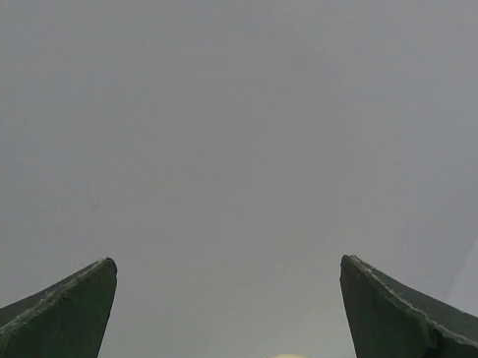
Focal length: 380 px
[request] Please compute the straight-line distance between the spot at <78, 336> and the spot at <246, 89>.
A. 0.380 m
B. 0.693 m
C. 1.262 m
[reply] A
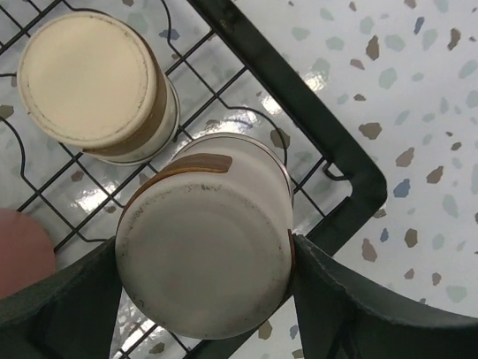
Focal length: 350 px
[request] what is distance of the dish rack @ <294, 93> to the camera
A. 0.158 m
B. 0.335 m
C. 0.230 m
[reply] C
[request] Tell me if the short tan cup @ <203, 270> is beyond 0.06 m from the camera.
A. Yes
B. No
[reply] A
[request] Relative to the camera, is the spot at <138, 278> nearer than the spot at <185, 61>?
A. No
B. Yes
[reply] B
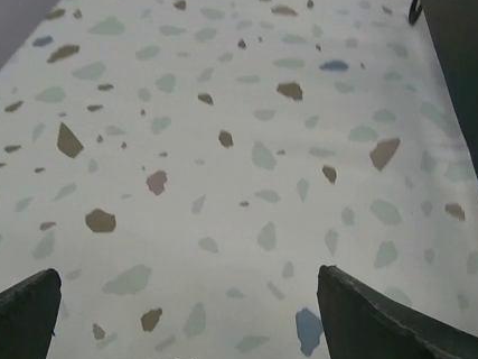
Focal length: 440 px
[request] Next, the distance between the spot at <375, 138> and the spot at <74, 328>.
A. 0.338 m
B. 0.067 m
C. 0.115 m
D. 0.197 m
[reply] D
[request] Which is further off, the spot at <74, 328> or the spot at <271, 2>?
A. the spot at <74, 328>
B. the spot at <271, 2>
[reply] B
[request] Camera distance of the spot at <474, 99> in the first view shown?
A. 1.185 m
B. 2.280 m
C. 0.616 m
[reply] C
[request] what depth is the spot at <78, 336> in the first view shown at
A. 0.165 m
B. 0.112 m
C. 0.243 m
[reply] B
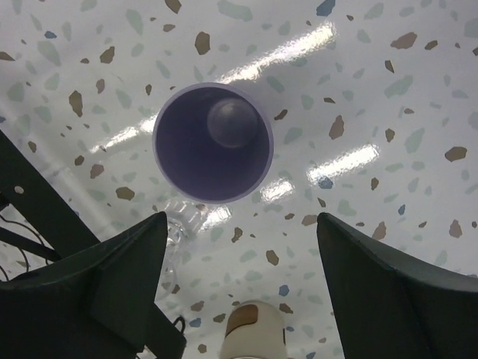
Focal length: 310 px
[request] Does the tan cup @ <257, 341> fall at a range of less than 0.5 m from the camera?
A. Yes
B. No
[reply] A
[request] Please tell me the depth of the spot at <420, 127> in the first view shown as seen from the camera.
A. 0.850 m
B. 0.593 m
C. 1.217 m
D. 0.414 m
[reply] B
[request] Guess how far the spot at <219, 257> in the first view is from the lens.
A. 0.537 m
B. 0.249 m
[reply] A
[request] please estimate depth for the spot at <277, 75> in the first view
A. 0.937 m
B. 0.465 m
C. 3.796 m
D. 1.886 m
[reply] B
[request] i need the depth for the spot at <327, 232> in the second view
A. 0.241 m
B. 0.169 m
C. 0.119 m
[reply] A
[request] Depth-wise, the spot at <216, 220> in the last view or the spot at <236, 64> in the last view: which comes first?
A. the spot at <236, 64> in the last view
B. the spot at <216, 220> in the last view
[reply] A
